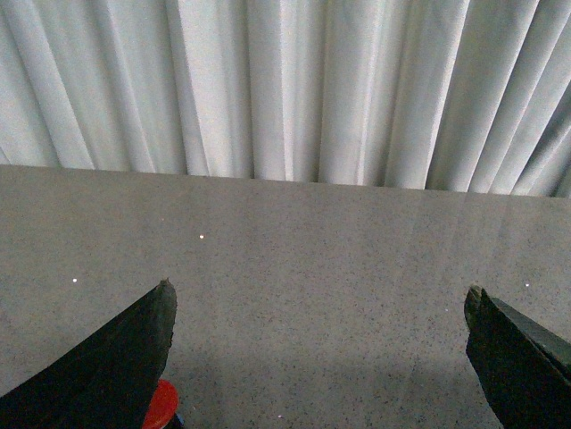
**Question:** What depth would a depth sensor at the camera report for point 77,323? Answer in a sentence.
**Answer:** The camera sees point 77,323 at a depth of 39.1 centimetres.

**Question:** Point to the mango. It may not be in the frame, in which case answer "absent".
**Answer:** absent

**Question:** From this vantage point, how far off is the bare speckled table at pixel 357,269? Answer in a sentence. It may not be in the frame, in which case answer "absent".
**Answer:** From the lens, the bare speckled table at pixel 357,269 is about 47.9 centimetres away.

**Question:** How far away from the viewer does point 84,259 sit? Answer in a sentence.
**Answer:** Measured from the camera, point 84,259 is 49.0 centimetres away.

